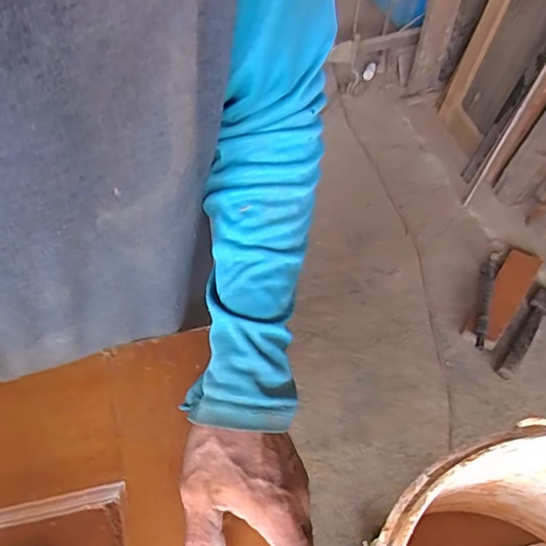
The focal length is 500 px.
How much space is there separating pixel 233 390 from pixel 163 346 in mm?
118

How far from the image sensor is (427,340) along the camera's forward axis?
147.2 centimetres

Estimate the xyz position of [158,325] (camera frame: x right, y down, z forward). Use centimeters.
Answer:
(-9.7, 4.5, 41.3)

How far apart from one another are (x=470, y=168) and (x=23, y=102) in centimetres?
184.8

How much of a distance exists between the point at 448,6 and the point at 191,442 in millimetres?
2063

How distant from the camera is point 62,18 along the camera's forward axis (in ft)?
0.637

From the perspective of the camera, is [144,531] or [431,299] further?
[431,299]

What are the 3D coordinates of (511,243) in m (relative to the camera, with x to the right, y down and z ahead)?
(0.732, -0.075, 1.683)

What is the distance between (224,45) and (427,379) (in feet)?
4.077

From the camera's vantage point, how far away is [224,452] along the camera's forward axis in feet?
1.052

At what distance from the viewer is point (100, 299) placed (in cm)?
34.3

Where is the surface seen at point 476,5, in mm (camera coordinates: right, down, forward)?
(672, -877, 1956)

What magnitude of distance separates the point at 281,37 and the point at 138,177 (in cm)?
11.5

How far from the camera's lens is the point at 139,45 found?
23.5cm

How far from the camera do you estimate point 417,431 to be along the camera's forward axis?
1251mm

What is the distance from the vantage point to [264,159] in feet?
1.219

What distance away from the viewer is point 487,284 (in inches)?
59.13

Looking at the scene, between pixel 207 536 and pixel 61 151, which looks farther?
pixel 207 536

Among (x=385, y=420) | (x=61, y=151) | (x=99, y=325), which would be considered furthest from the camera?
(x=385, y=420)

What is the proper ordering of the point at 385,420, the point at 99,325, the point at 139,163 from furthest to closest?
the point at 385,420 > the point at 99,325 > the point at 139,163

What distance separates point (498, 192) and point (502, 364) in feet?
2.032

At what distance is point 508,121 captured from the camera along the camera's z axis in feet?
5.578

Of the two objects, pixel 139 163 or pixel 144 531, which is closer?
pixel 139 163
